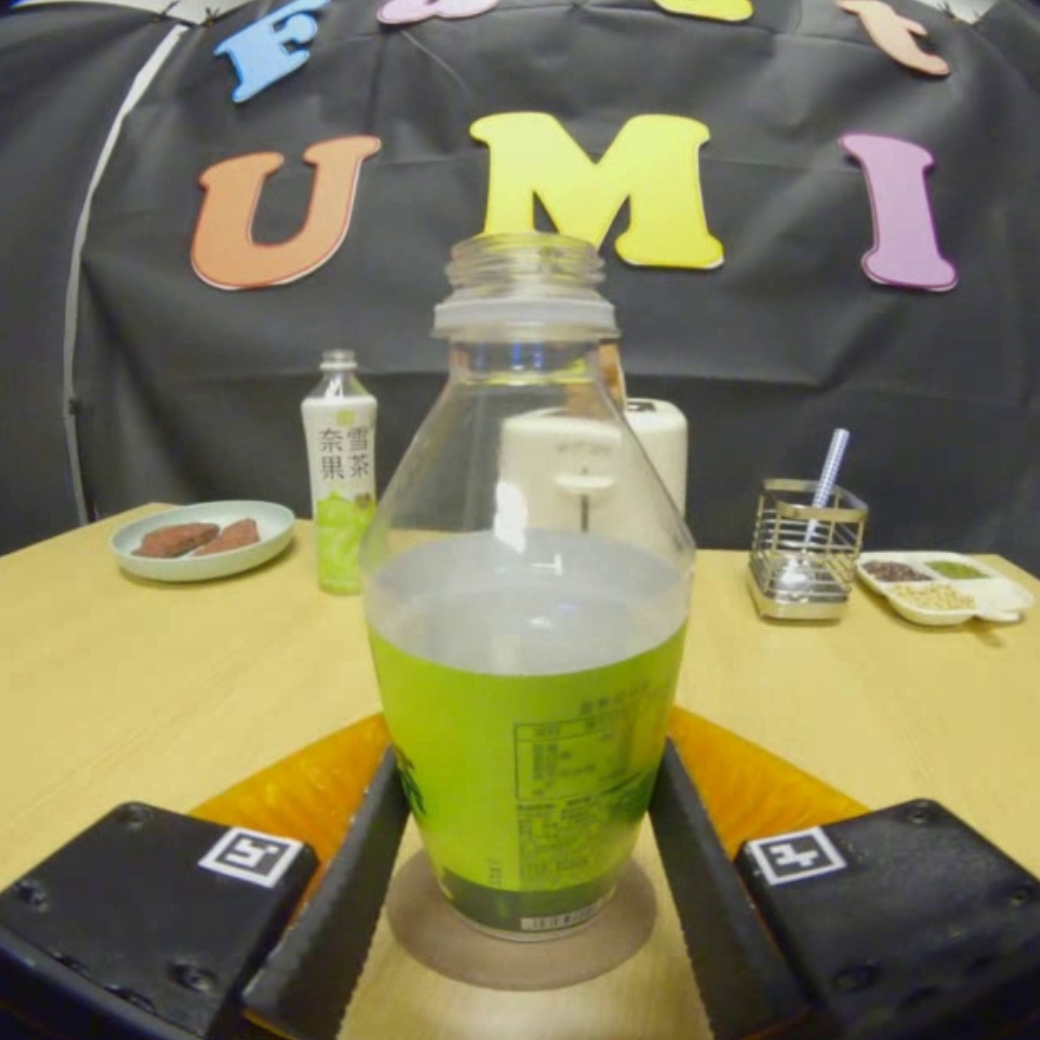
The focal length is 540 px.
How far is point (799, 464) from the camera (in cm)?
60.4
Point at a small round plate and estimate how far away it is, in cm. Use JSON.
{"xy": [195, 565], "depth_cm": 41.7}
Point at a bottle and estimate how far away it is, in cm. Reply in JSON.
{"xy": [530, 551], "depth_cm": 8.9}
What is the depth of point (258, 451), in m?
0.687
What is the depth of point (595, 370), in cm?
10.0
